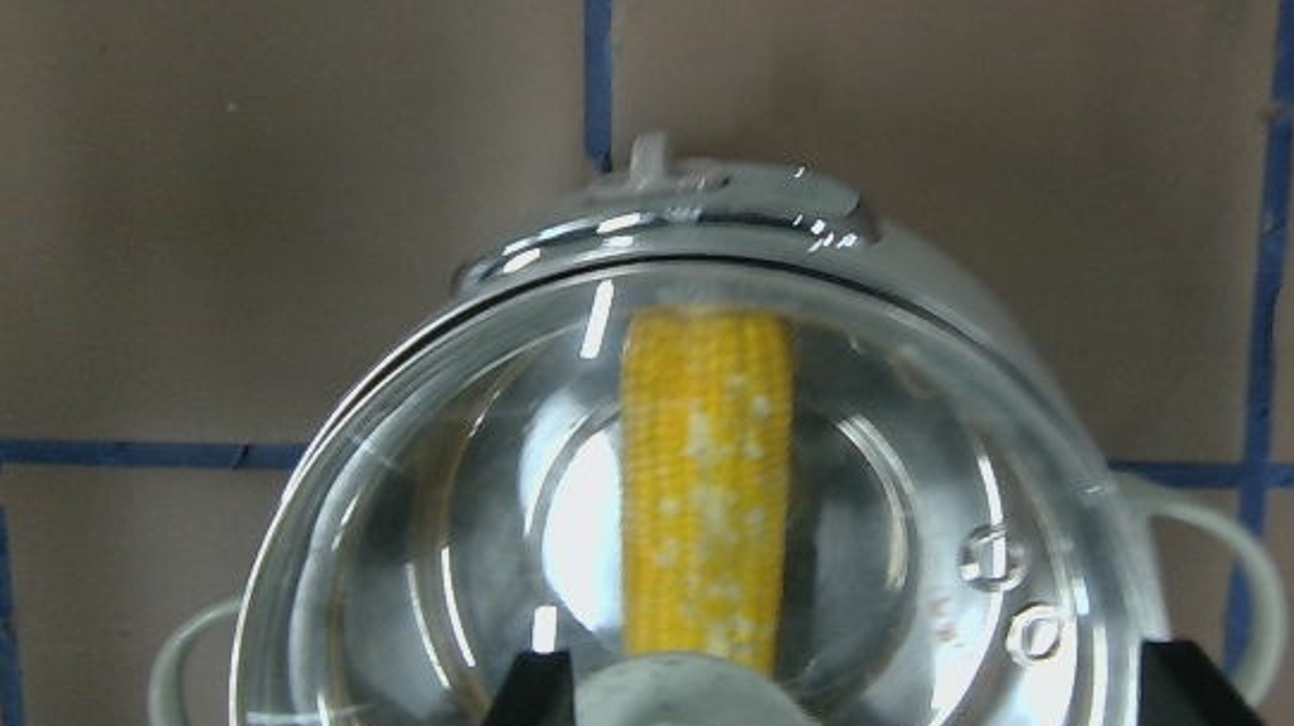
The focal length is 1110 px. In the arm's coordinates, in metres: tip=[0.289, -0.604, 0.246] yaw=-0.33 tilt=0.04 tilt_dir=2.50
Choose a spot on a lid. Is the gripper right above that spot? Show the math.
Lid: pixel (760, 464)
Spot straight below the gripper: (833, 400)
Error right in the image ≈ -0.022 m
Error up in the image ≈ -0.012 m
Image right, in the arm's axes = (cos(yaw), sin(yaw)) = (cos(-0.33), sin(-0.33)) = (0.946, -0.324)
Image up, in the arm's axes = (-sin(yaw), cos(yaw)) = (0.324, 0.946)
Move = error right · image right + error up · image up = -0.022 · (0.946, -0.324) + (-0.012) · (0.324, 0.946) = (-0.025, -0.004) m
Target = tip + move = (0.289, -0.604) + (-0.025, -0.004) = (0.264, -0.608) m
Length of the move = √((-0.025)² + (-0.004)²) = 0.025 m
Lined up (within 0.02 m)? 0.025 ≥ 0.02, so no
